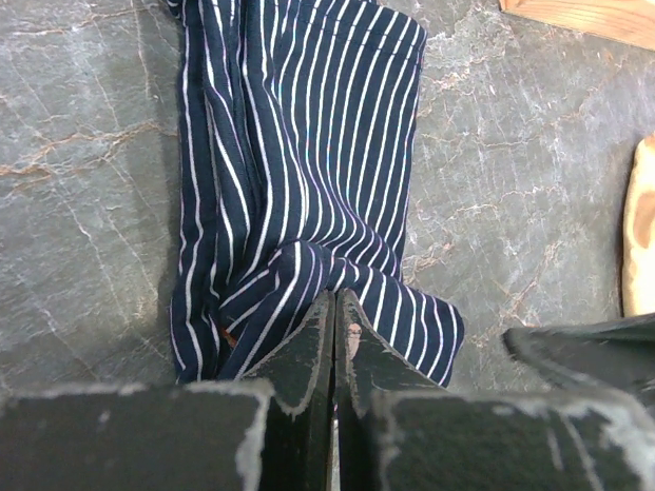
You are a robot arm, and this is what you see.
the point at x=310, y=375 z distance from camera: 3.2in.
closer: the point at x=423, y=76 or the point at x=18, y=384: The point at x=18, y=384.
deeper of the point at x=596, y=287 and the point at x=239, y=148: The point at x=596, y=287.
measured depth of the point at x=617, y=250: 14.1in.
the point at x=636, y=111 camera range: 16.8in.
